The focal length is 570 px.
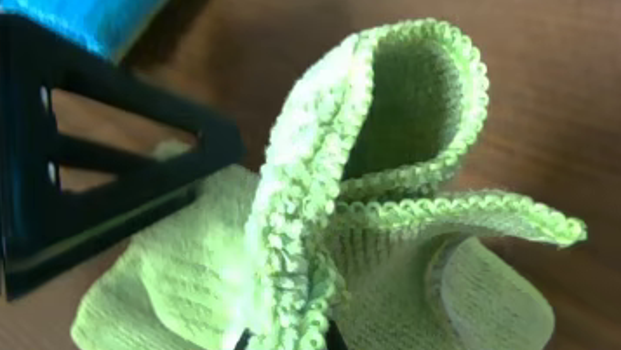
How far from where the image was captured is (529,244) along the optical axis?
0.221 meters

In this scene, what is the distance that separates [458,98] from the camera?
10.4 cm

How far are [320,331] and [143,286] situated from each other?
5.88 inches

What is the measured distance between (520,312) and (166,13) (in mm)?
263

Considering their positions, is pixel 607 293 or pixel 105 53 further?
pixel 105 53

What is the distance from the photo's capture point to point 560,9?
258mm

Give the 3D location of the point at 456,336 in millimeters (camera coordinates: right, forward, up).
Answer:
(41, 163, -46)

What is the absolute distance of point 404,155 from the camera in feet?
0.385

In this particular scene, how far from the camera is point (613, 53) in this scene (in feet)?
0.796

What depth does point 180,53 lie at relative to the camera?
321 mm

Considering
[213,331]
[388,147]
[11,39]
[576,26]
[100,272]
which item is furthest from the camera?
[100,272]

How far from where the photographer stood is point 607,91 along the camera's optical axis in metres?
0.236

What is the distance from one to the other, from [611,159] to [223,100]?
0.182m

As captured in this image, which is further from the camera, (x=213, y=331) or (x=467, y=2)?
(x=467, y=2)

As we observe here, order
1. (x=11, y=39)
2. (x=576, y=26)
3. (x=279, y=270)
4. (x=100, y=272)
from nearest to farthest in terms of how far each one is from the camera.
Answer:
1. (x=279, y=270)
2. (x=11, y=39)
3. (x=576, y=26)
4. (x=100, y=272)

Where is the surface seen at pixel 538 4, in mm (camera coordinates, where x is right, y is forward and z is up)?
(106, 263, 79)

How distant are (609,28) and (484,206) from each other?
191 millimetres

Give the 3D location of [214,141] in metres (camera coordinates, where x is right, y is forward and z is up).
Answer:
(-0.032, 0.187, 0.011)

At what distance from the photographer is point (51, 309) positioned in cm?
27.6

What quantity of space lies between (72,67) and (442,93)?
10.7 centimetres

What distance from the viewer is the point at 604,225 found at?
0.216 metres

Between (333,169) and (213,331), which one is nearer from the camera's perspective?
(333,169)

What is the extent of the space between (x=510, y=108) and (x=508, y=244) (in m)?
0.061
